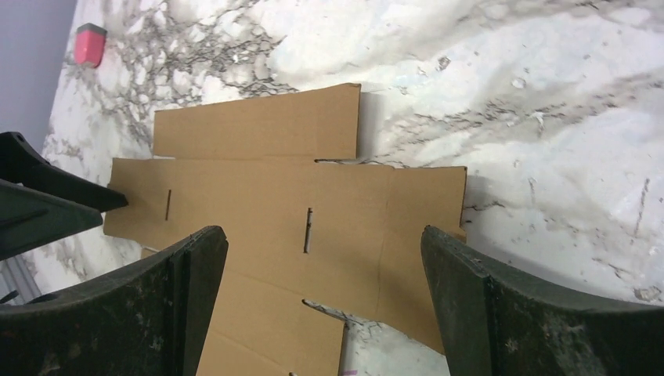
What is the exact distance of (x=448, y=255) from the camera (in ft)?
0.37

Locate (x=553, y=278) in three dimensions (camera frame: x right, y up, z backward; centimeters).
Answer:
(9.7, -3.9, -14.8)

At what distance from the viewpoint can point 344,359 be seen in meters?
0.20

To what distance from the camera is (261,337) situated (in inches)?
9.52

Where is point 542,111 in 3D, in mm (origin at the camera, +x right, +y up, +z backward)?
(97, 37, -157)

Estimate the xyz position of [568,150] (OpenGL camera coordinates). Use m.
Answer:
(0.104, 0.017, -0.149)

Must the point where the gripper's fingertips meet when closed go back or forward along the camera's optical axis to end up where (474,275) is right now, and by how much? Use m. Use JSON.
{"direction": "back", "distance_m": 0.057}

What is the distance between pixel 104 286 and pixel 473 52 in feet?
0.61

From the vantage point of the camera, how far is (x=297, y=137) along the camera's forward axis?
0.24 metres

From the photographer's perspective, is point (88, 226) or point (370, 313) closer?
point (370, 313)

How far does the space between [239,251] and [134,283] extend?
18.4cm

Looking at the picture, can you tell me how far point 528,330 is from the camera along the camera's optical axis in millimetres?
67

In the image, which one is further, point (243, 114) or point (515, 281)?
point (243, 114)

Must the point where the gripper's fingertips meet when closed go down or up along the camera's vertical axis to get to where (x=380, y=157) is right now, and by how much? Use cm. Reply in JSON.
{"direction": "up", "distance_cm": 3.8}

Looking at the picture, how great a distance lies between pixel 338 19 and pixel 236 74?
0.344 ft

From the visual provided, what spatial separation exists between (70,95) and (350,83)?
529 mm

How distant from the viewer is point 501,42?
0.17 meters

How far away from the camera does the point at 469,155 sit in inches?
6.83

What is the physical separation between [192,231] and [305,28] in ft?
0.64

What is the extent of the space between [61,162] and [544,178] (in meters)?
0.63

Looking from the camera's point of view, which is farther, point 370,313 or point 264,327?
point 264,327

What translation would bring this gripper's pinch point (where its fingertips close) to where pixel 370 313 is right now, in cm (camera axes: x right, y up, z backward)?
(2.6, -5.2, -4.6)

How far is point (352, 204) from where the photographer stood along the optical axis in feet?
0.69

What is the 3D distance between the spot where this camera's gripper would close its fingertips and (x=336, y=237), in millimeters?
67

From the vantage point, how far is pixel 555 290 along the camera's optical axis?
78 mm

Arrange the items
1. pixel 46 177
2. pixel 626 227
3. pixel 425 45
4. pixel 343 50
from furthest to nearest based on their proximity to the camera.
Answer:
1. pixel 46 177
2. pixel 343 50
3. pixel 425 45
4. pixel 626 227

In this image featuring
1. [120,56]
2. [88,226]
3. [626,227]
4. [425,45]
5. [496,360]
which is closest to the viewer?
[496,360]
